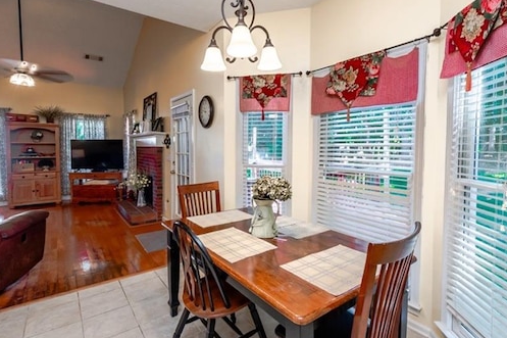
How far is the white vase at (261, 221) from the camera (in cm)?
172.9
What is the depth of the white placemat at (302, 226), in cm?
188.5
